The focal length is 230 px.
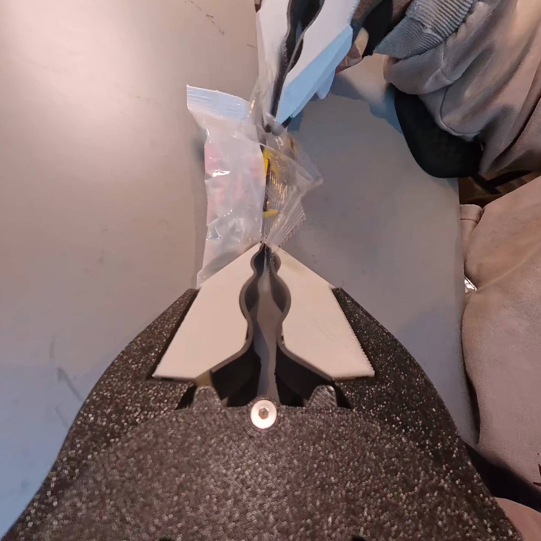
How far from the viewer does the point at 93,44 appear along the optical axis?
0.140m

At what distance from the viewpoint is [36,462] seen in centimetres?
9.5

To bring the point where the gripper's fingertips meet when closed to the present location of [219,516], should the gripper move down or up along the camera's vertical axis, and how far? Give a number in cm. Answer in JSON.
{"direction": "down", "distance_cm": 5.6}

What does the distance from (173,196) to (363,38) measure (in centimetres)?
15.2

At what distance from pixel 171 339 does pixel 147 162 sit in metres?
0.120

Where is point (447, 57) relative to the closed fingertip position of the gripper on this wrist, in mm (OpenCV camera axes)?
(170, -190, 65)

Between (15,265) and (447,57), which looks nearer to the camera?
(15,265)

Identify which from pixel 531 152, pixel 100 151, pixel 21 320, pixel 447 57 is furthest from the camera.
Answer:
pixel 531 152

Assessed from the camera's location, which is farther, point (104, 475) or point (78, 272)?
point (78, 272)

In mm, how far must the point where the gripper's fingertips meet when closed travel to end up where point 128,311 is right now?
90

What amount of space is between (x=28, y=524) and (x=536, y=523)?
0.293 meters

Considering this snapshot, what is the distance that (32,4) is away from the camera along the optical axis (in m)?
0.130

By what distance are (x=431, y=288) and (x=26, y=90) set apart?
0.347 meters

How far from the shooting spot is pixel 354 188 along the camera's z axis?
0.731ft

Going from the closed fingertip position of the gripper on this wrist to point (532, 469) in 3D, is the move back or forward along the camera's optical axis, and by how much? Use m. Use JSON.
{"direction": "forward", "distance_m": 0.031}

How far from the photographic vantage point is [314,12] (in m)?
0.153

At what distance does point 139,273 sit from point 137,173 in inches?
2.40

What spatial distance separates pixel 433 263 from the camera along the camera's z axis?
0.256 metres

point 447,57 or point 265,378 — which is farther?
point 447,57

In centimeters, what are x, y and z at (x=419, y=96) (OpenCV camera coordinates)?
(18.0, -21.0, 27.4)

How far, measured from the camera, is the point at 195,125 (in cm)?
16.0

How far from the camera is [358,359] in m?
0.069

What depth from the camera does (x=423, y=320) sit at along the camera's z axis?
0.748 ft

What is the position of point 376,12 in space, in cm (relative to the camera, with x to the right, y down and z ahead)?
(6.2, -15.2, 13.4)

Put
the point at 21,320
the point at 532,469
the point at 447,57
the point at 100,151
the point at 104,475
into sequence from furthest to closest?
the point at 447,57 → the point at 532,469 → the point at 100,151 → the point at 21,320 → the point at 104,475

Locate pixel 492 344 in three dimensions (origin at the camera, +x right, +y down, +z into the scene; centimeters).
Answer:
(22.0, 7.3, 22.4)

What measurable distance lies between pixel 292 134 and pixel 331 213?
3.04 inches
